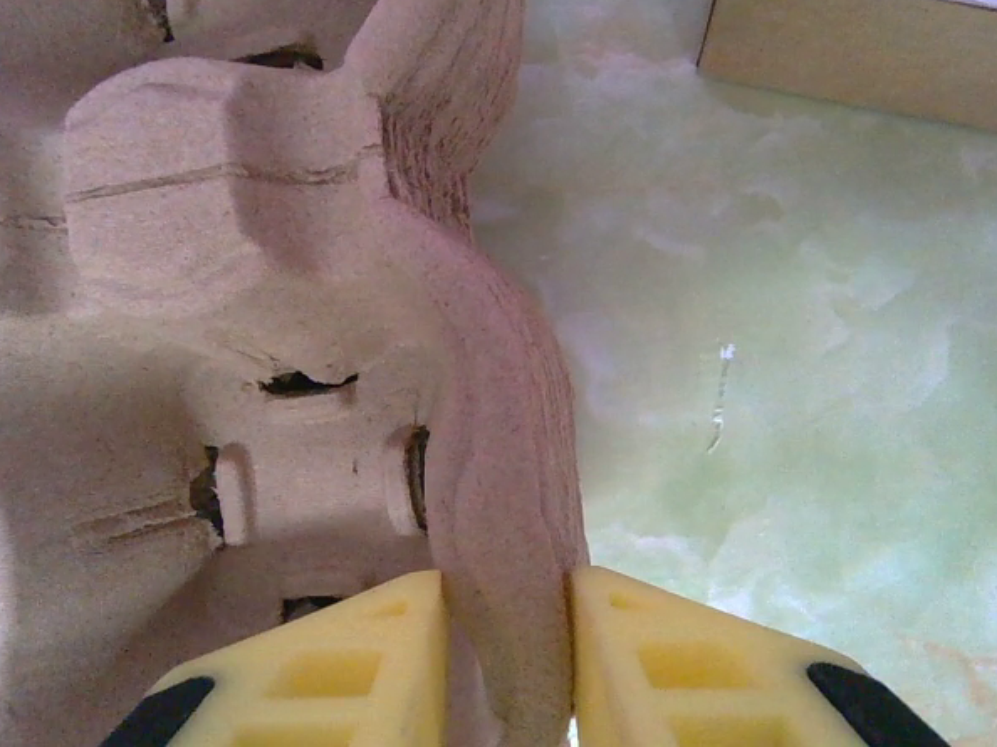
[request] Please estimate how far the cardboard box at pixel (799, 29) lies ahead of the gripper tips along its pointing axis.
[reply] 2.8 inches
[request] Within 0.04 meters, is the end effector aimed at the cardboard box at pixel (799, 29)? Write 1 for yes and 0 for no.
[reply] 0
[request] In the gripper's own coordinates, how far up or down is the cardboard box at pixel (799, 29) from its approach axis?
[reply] 3.0 inches up
